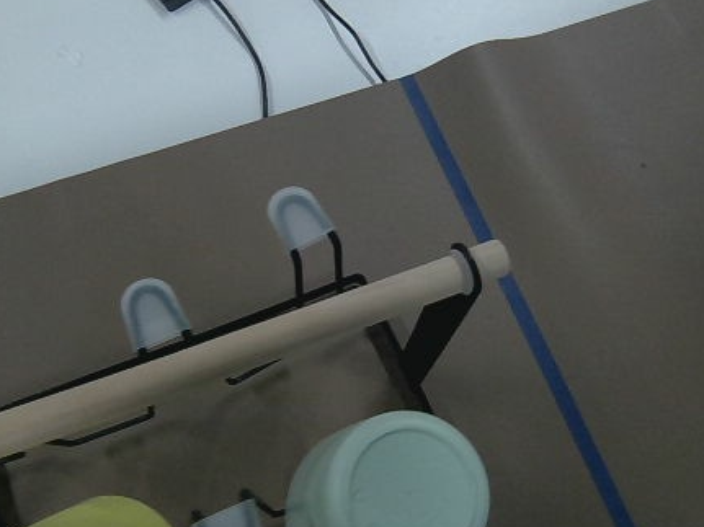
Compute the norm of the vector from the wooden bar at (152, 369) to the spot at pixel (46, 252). 23cm
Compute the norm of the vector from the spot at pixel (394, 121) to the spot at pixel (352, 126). 3cm
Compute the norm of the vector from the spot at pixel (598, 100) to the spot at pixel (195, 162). 25cm
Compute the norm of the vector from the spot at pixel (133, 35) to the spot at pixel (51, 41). 6cm
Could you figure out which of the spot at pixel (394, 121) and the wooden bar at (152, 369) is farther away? The spot at pixel (394, 121)
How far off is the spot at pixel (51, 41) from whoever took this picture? 55cm
